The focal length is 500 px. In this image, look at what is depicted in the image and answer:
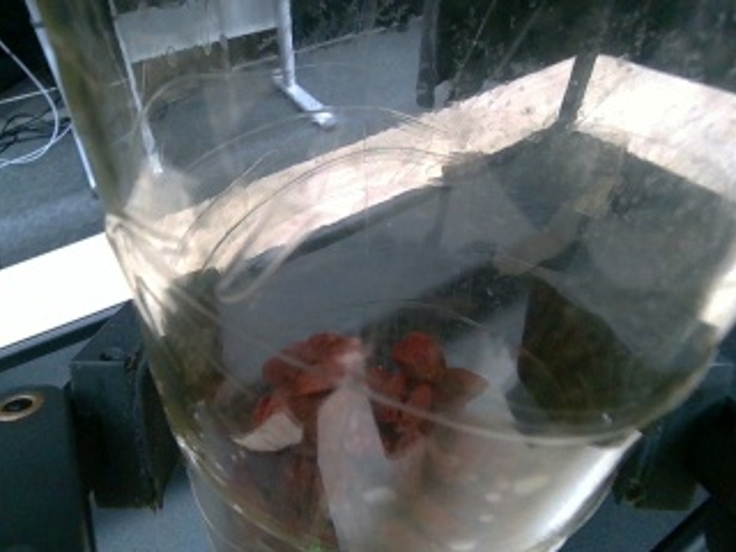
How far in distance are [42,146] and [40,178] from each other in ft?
0.61

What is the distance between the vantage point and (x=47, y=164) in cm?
162.7

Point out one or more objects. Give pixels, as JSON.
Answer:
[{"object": "jar", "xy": [394, 346]}]

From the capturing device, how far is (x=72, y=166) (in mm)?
1615

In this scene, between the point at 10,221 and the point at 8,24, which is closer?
the point at 10,221

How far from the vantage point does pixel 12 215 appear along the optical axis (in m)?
1.43

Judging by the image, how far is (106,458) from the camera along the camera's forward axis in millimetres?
72

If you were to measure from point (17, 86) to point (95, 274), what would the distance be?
6.672 ft

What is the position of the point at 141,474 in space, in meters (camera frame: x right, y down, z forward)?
(-0.034, 0.030, 0.073)

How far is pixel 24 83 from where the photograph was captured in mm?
1775

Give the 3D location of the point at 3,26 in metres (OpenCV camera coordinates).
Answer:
(-1.257, -0.862, 1.615)

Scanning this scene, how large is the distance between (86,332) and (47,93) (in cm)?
206.1

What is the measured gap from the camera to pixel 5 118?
177.3 centimetres

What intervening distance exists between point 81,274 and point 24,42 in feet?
6.41

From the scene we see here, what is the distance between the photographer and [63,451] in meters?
0.06

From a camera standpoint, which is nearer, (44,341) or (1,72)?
(44,341)

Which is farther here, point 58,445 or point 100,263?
point 100,263

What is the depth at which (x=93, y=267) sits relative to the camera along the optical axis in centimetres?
26.9
